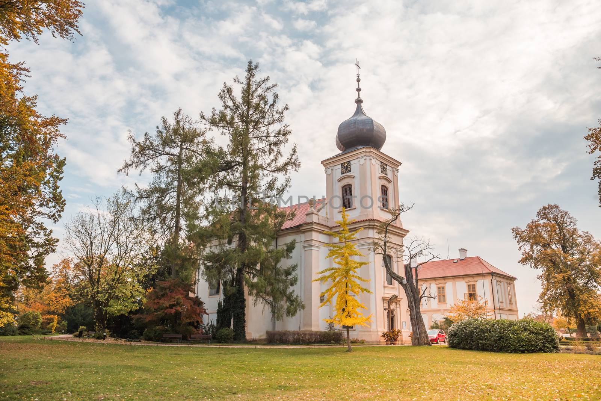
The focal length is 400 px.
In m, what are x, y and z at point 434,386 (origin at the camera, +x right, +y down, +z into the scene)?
(3.11, 4.30, 9.33)

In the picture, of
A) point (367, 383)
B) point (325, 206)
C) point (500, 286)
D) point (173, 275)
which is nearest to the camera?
point (367, 383)

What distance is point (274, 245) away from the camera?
3120 cm

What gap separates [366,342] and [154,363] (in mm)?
17066

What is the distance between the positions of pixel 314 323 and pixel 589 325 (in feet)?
114

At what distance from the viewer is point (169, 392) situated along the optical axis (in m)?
8.16

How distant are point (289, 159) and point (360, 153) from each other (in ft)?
22.1

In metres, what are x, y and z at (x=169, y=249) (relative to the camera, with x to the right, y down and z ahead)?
(-7.65, 2.87, 23.47)

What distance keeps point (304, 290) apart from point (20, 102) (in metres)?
20.8

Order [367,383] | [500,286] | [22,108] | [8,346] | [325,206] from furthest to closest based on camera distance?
[500,286] → [325,206] → [8,346] → [22,108] → [367,383]

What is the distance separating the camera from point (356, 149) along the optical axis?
30.9m

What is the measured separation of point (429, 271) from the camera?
2176 inches

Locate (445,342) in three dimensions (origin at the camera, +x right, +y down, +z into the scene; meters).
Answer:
(12.98, 12.69, 36.09)

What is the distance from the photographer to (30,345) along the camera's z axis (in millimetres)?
17547

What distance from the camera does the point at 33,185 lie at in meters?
13.4

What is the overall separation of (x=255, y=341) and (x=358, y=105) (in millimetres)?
20153

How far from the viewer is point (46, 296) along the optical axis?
35781 millimetres

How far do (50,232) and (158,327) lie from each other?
897 cm

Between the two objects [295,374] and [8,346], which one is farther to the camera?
[8,346]

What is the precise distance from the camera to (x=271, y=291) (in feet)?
77.5

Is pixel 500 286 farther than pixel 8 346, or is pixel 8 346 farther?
pixel 500 286

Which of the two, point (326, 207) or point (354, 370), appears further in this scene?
point (326, 207)

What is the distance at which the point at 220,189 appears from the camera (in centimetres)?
2556
